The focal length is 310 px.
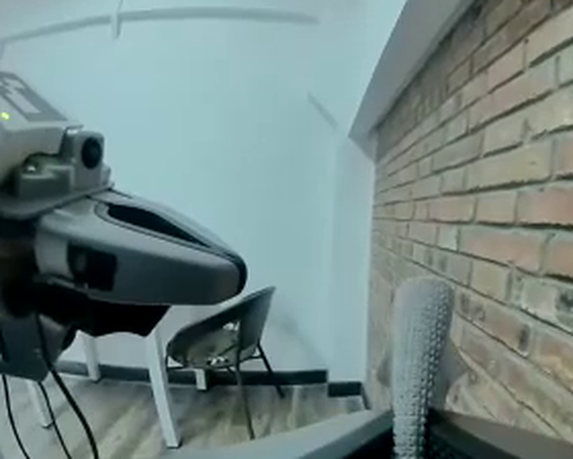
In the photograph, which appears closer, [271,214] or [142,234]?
[142,234]

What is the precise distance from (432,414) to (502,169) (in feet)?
1.424

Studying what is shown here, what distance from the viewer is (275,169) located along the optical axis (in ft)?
5.620

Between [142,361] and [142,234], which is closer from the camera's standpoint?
[142,234]

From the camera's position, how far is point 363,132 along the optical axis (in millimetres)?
1490

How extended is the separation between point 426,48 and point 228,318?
115.3cm

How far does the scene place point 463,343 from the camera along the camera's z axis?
0.463m

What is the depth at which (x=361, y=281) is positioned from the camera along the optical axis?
1.558 m

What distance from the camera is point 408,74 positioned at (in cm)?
83.2

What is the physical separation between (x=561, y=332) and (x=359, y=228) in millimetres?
1336

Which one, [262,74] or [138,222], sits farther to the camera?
[262,74]

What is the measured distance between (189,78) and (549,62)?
73.16 inches

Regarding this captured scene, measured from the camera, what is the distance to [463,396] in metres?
0.441

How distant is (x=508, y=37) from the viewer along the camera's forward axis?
1.211 feet

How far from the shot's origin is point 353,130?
1.459 metres

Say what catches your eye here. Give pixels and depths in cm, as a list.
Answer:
- cloth (414, 404): 8.1 cm

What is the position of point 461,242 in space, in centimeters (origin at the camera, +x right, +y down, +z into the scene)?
(32.0, 2.1, 51.0)

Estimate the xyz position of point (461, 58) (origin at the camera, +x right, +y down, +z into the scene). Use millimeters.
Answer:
(341, -383, 550)
